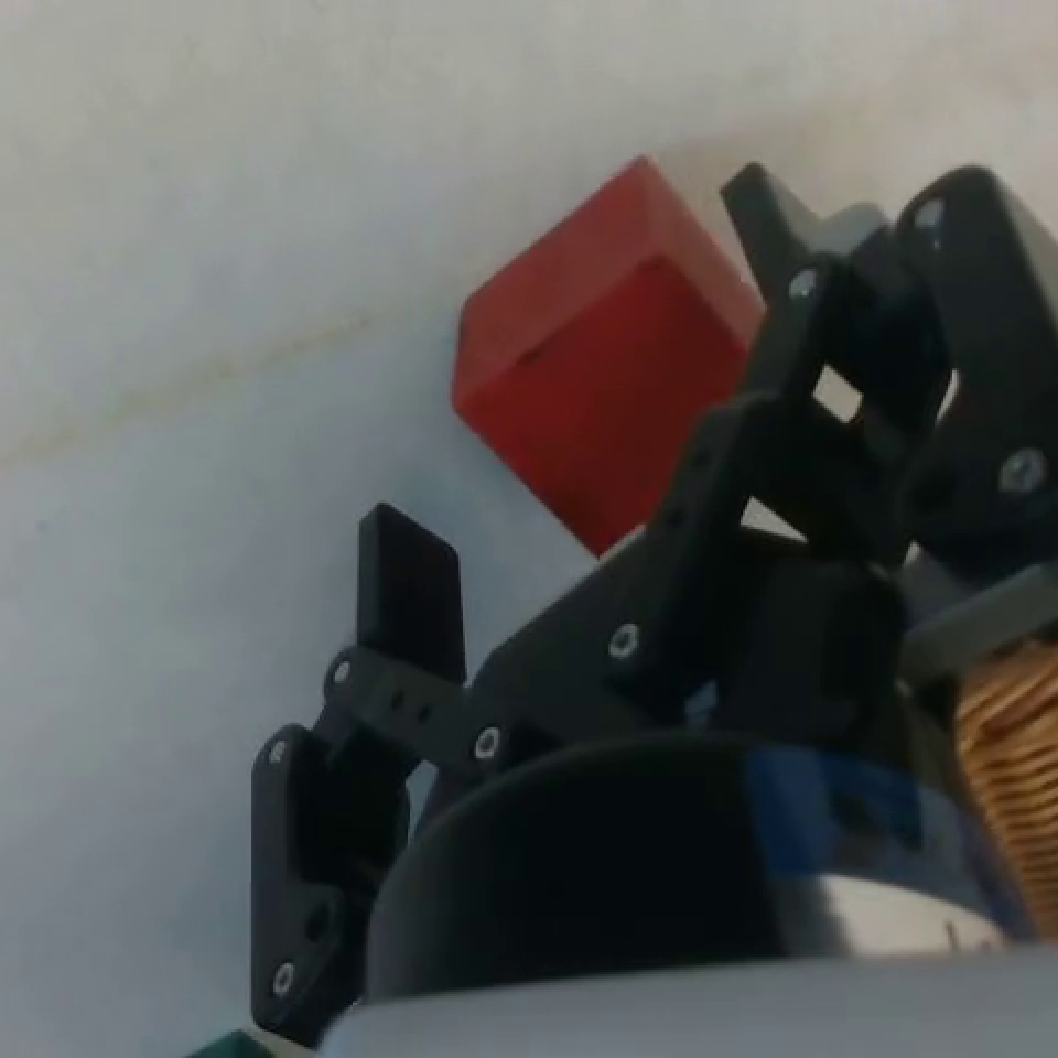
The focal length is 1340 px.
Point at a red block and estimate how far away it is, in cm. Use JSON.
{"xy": [609, 375], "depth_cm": 24.3}
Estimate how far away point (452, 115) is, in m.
0.270
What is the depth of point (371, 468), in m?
0.316
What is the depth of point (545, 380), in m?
0.245
